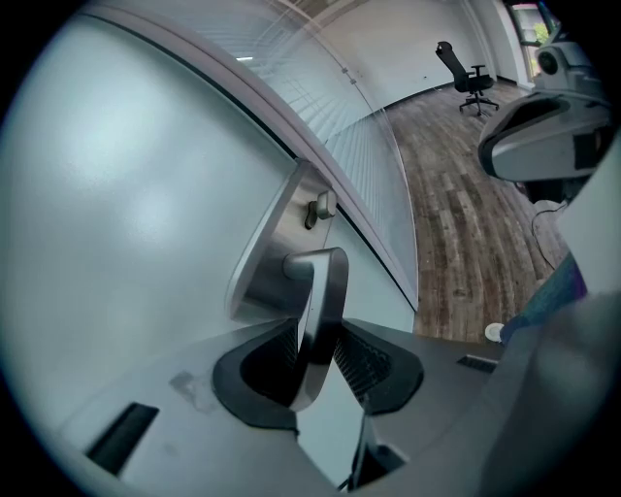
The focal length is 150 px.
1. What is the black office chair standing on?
The wood-look floor
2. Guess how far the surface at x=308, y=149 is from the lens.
The distance between the camera and the surface at x=308, y=149 comes out to 16.8 cm.
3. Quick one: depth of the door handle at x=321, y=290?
Along the camera's viewing axis, the door handle at x=321, y=290 is 8.8 cm out.
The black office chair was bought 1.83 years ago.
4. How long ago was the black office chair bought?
1.83 years ago
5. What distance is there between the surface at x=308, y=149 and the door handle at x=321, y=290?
The vector from the surface at x=308, y=149 to the door handle at x=321, y=290 has a length of 17.3 cm.
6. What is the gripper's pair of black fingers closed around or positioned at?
A metal door handle
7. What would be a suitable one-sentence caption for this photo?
A robot gripper reaches for a metal lever on a frosted glass door in an office with a wood-look floor.
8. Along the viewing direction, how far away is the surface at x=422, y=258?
The surface at x=422, y=258 has a depth from the camera of 81.2 cm.
